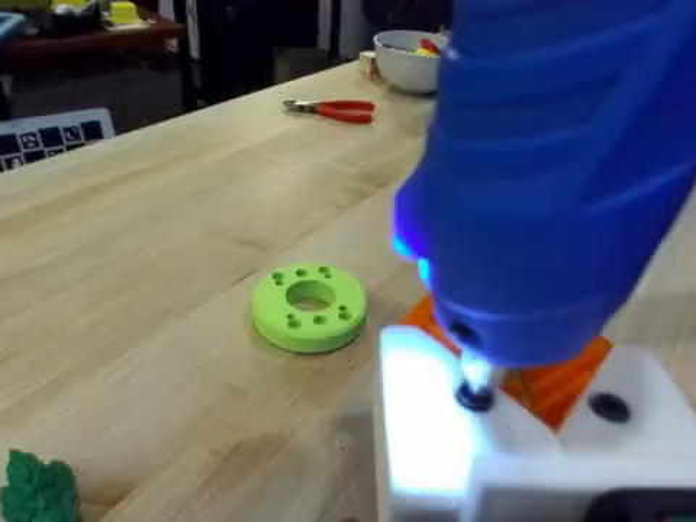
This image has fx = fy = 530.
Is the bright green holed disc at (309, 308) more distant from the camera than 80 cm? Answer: no
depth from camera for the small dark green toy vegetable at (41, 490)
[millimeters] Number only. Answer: 265
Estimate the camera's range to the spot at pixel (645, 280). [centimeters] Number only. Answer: 49.1
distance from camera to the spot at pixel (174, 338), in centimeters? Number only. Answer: 38.9
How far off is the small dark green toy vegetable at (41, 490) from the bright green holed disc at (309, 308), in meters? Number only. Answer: 0.213
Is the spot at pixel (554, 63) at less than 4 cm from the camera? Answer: no
